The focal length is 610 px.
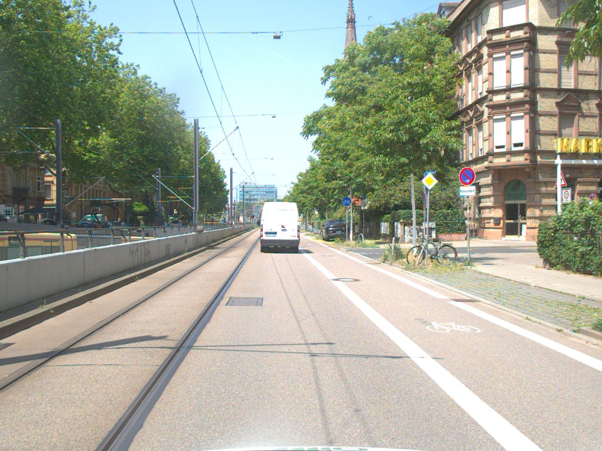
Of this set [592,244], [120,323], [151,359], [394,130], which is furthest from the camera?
[394,130]

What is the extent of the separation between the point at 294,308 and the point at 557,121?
33.2m

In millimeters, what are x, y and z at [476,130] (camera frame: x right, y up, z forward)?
(12360, 6395, 42919)

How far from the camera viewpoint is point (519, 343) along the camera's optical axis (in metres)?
8.02

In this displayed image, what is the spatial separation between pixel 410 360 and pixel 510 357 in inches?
49.6

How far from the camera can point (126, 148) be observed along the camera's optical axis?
7576 cm

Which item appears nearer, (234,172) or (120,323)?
(120,323)

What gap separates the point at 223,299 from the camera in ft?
40.1

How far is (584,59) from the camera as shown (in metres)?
7.04

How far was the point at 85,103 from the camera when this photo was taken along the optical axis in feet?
180

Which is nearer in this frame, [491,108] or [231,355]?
[231,355]

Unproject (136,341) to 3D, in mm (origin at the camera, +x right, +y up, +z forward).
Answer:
(-2117, -1423, 7772)

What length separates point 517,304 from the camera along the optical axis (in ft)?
38.3

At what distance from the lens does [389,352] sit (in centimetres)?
737

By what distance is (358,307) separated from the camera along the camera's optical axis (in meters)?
11.3

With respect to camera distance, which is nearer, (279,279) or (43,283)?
(43,283)

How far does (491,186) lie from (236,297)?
31.2 metres

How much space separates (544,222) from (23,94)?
3382 cm

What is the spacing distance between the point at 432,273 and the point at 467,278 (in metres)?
1.74

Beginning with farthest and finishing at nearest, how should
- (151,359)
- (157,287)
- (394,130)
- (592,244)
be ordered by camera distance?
(394,130)
(592,244)
(157,287)
(151,359)

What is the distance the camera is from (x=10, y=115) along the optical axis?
43.0 meters

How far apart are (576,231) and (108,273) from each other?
42.4 feet

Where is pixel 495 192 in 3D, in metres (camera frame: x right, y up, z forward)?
(12.72, 2.07, 40.08)
